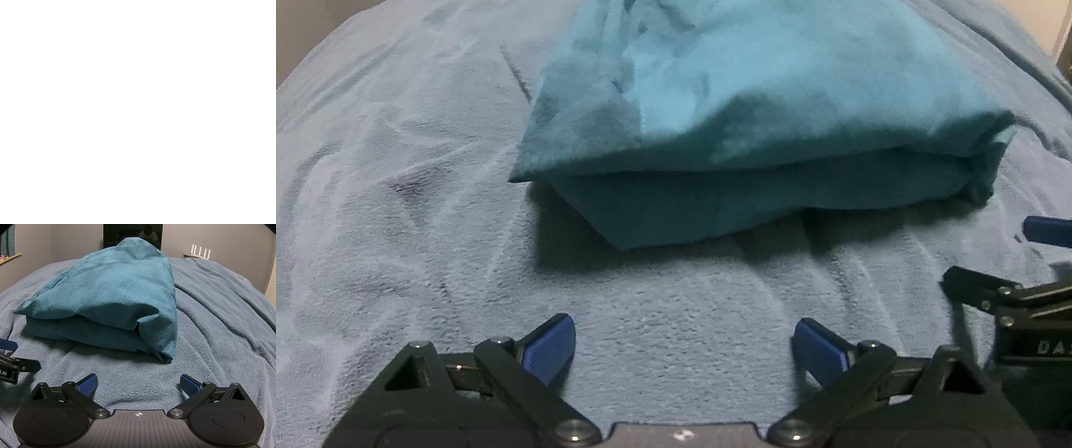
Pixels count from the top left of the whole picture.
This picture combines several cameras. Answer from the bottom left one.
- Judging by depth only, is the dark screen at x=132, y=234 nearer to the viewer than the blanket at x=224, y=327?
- nope
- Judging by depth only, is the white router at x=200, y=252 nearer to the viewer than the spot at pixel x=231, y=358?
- nope
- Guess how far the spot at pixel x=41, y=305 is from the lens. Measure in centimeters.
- Approximately 15.8 centimeters.
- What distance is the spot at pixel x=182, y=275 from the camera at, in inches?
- I'd estimate 20.7 inches.
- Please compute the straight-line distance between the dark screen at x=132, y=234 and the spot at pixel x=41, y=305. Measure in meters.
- The distance is about 1.966 meters.
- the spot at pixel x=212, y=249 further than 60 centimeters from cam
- yep
